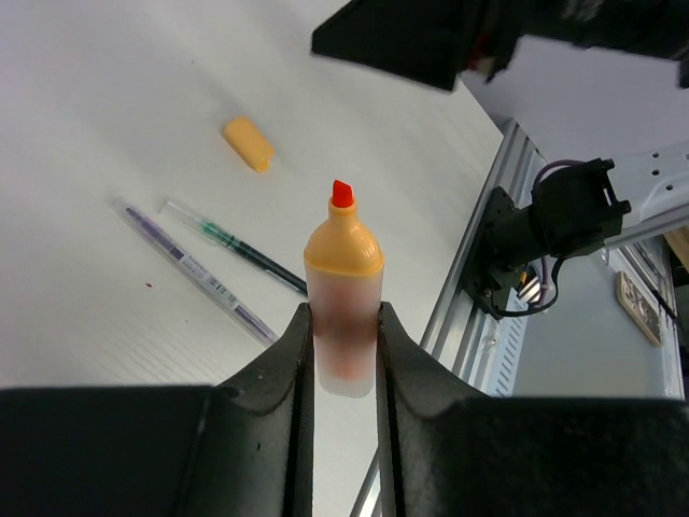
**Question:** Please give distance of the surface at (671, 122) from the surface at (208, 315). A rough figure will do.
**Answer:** 72 centimetres

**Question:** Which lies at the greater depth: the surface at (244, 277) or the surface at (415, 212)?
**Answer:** The surface at (415, 212)

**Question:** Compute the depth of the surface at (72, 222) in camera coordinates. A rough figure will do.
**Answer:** 25 centimetres

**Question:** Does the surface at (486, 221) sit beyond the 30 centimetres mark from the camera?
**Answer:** Yes

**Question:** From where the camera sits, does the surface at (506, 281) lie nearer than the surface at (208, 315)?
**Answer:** No

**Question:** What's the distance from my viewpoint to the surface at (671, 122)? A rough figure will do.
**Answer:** 63 centimetres

